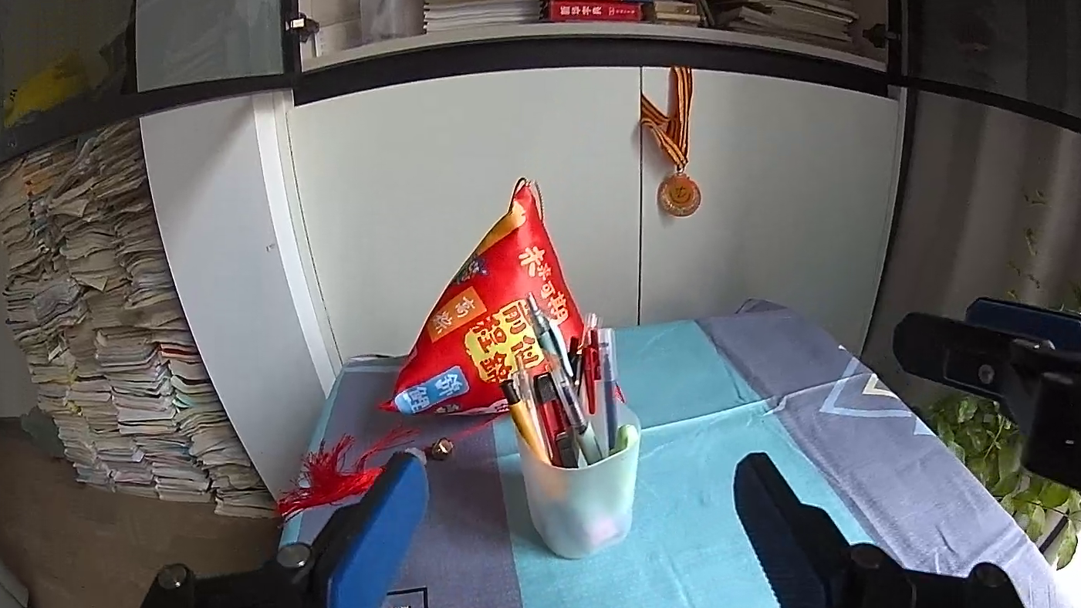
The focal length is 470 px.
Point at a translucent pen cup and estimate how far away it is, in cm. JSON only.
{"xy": [577, 507], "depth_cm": 26.5}
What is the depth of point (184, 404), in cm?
74.1
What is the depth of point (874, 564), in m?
0.07
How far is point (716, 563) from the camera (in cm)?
28.5
